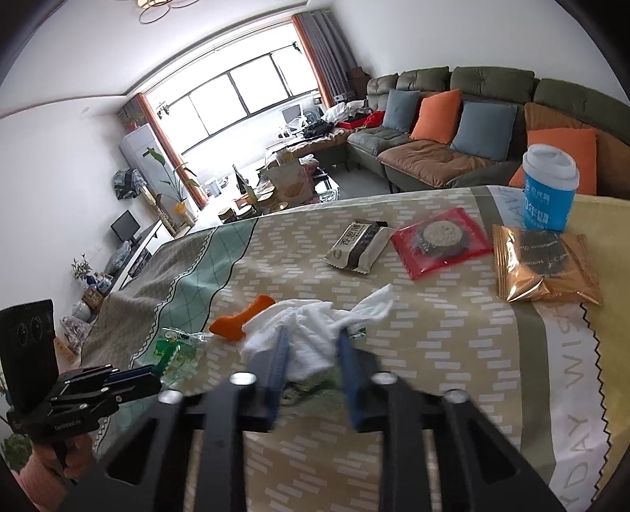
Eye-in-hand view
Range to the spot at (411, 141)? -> 54.3 in
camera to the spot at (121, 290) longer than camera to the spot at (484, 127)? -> No
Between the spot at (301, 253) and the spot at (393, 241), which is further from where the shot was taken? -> The spot at (301, 253)
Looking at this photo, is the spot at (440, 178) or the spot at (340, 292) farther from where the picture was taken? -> The spot at (440, 178)
